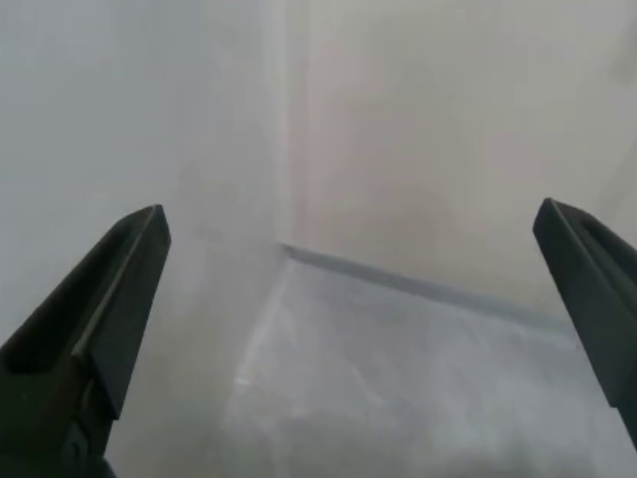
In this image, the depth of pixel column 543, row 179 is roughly 56.3cm.
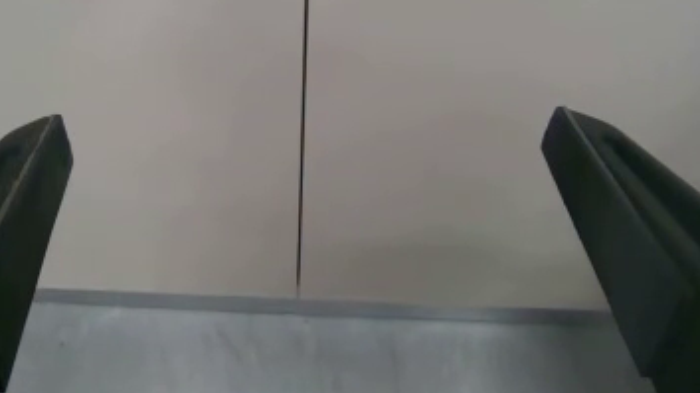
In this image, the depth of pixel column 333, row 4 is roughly 43.1cm.
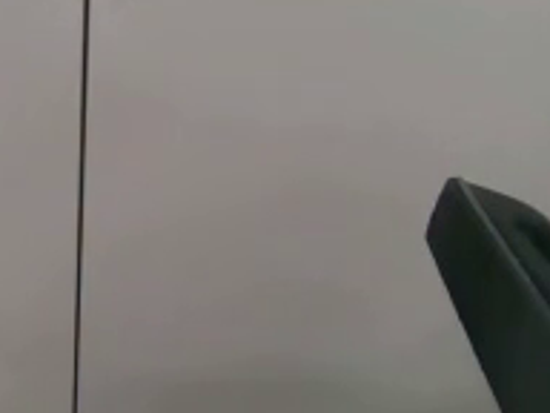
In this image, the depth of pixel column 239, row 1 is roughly 43.7cm.
